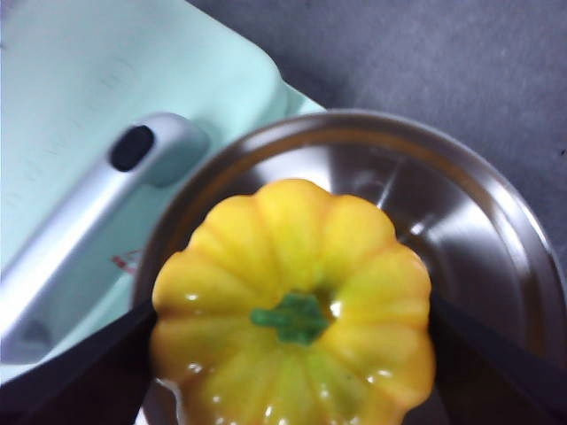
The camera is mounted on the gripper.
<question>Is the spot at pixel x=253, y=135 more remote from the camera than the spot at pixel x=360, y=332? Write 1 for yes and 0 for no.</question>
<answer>1</answer>
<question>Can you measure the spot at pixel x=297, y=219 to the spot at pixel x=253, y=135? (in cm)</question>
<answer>About 6.8 cm.</answer>
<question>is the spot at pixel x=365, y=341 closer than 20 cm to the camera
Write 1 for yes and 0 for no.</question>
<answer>1</answer>
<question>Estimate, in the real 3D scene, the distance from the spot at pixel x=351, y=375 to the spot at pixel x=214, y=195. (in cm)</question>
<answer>About 10.0 cm.</answer>
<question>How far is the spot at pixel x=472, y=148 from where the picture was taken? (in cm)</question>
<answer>About 28.9 cm.</answer>
